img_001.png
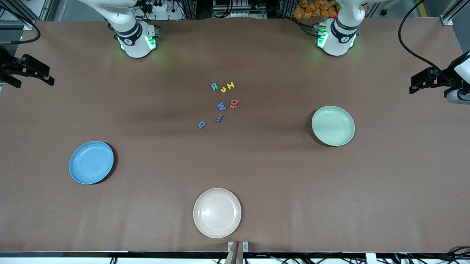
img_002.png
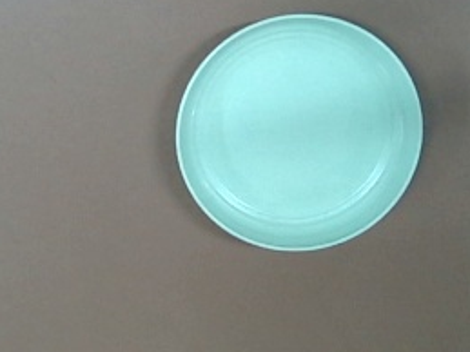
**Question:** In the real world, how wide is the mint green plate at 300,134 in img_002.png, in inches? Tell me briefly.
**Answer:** Somewhere near 8.0 inches.

